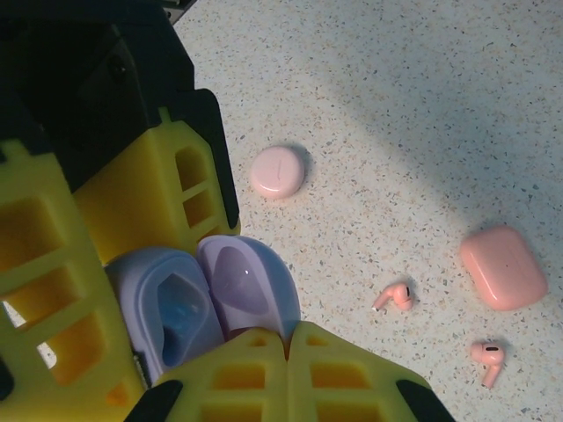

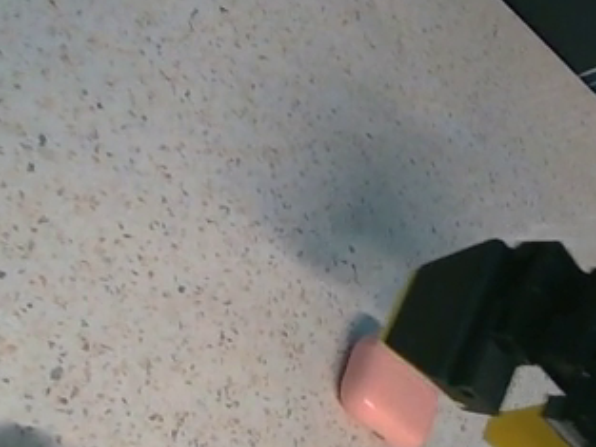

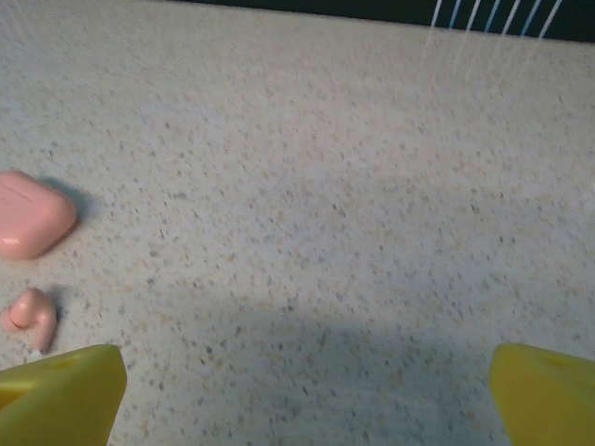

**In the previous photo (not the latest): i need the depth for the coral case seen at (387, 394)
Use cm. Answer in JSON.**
{"answer_cm": 35.1}

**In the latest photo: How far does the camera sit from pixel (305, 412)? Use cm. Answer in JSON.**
{"answer_cm": 15.5}

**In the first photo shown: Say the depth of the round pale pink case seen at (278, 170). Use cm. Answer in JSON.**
{"answer_cm": 30.1}

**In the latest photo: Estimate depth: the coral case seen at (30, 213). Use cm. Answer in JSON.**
{"answer_cm": 19.4}

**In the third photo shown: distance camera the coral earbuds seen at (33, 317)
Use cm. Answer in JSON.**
{"answer_cm": 17.0}

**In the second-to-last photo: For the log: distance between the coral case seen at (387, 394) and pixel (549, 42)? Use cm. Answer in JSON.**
{"answer_cm": 38.7}

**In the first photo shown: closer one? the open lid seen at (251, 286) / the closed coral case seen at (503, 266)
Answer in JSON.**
{"answer": "open lid"}

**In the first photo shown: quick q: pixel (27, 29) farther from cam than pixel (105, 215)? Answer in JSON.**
{"answer": false}

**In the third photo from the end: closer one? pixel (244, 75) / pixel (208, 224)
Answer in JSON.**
{"answer": "pixel (208, 224)"}

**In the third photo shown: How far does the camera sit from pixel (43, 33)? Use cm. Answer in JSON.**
{"answer_cm": 36.4}

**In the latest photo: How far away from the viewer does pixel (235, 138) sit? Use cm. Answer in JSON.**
{"answer_cm": 26.8}

